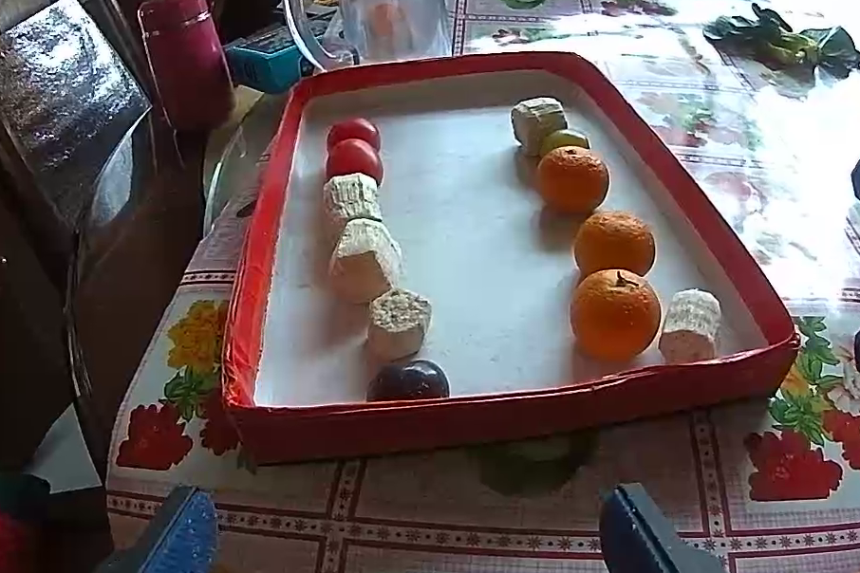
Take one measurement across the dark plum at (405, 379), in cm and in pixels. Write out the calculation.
True size: about 2.5 cm
Edges: (372, 381), (447, 378)
Apparent size = sqrt((447 - 372)^2 + (381 - 378)^2) = 75 px
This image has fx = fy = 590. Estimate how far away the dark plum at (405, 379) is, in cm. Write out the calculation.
Distance = focal length * true size / apparent size = 590 * 2.5 / 75 = 19.7 cm
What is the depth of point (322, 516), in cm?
18.8
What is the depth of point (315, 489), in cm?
19.5
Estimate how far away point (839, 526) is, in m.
0.152
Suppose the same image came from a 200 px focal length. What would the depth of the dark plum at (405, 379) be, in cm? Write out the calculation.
Distance = focal length * true size / apparent size = 200 * 2.5 / 75 = 6.7 cm
